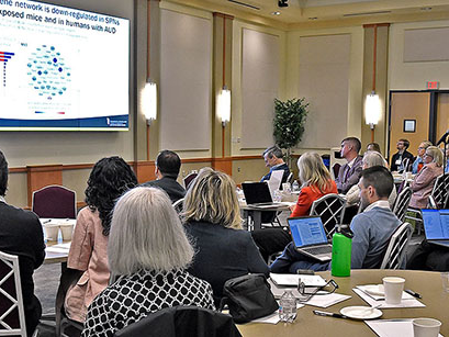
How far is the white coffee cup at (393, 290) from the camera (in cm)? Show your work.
Edge pixels: (393, 276), (393, 304)
True span ≈ 11.8 cm
Span in pixels = 304 - 276 = 28 px
Focal length ≈ 620 px
Distance from the camera = focal length · true span / span in pixels = 620 · 11.8 / 28 = 261.3 cm
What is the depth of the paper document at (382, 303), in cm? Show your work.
Edge pixels: (358, 295), (424, 304)
True span ≈ 28.6 cm
Span in pixels = √((424 - 358)² + (304 - 295)²) = 67 px
Distance from the camera = focal length · true span / span in pixels = 620 · 28.6 / 67 = 264.7 cm
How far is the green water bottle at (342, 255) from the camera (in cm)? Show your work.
Edge pixels: (342, 233), (340, 277)
True span ≈ 21.5 cm
Span in pixels = √((342 - 340)² + (277 - 233)²) = 44 px
Distance from the camera = focal length · true span / span in pixels = 620 · 21.5 / 44 = 303.0 cm
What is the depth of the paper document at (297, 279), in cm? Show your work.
Edge pixels: (271, 279), (325, 281)
True span ≈ 25.7 cm
Span in pixels = √((325 - 271)² + (281 - 279)²) = 54 px
Distance from the camera = focal length · true span / span in pixels = 620 · 25.7 / 54 = 295.1 cm
